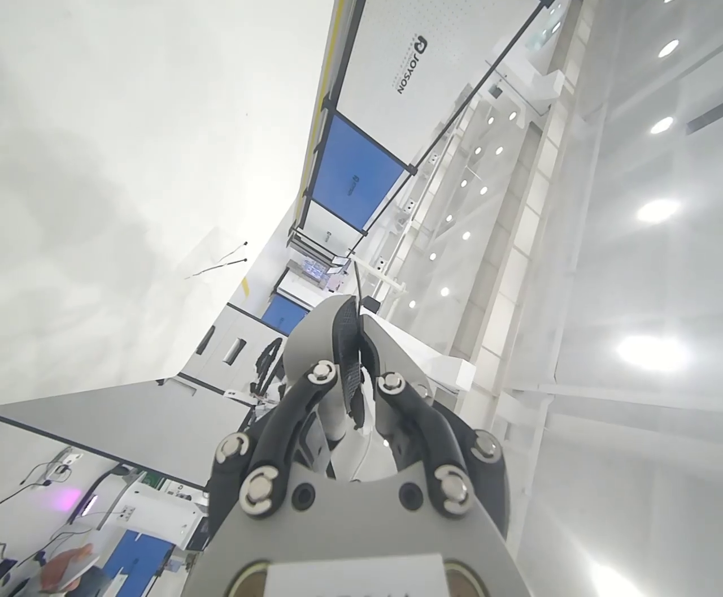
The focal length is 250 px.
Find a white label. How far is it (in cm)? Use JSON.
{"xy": [397, 575], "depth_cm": 4.8}
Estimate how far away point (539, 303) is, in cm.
343.7
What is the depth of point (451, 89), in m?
1.428
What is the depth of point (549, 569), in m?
2.192
